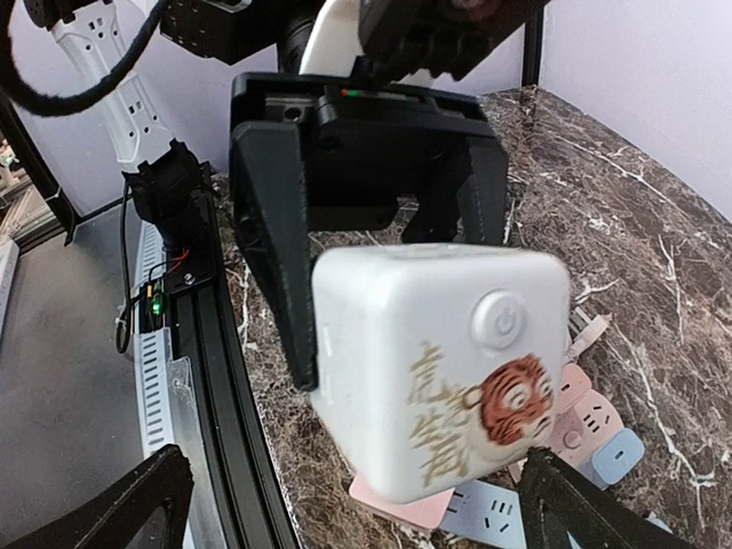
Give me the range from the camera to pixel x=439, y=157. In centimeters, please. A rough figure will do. Around 14 centimeters
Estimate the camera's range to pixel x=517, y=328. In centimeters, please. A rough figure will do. Around 8 centimeters
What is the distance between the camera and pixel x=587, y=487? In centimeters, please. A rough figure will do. Around 7 centimeters
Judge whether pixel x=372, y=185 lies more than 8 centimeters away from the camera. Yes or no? Yes
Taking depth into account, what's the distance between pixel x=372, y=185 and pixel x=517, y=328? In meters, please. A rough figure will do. Around 0.09 meters
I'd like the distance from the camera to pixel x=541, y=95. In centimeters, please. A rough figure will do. Around 69 centimeters
